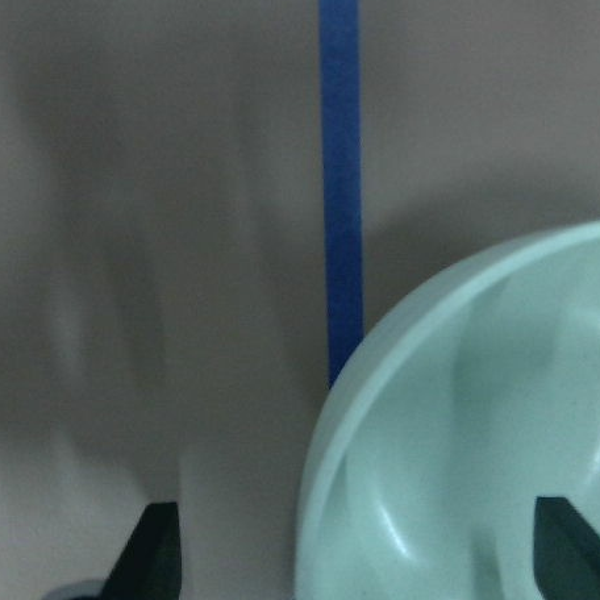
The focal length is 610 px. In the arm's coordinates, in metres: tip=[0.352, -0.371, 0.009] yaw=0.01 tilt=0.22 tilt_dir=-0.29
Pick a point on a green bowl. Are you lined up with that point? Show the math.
Green bowl: pixel (553, 366)
Going straight down, the gripper lands at: (353, 515)
Offset right in the image ~ 0.059 m
Offset up in the image ~ 0.034 m
Image right, in the arm's axes = (cos(yaw), sin(yaw)) = (cos(0.01), sin(0.01)) = (1.000, 0.010)
Image up, in the arm's axes = (-sin(yaw), cos(yaw)) = (-0.010, 1.000)
Move = offset right * image right + offset up * image up = 0.059 * (1.000, 0.010) + 0.034 * (-0.010, 1.000) = (0.059, 0.035) m
Target = tip + move = (0.352, -0.371) + (0.059, 0.035) = (0.411, -0.336) m
Length of the move = sqrt(0.059**2 + 0.035**2) = 0.069 m
Lined up (within 0.02 m)? 0.069 >= 0.02, so no
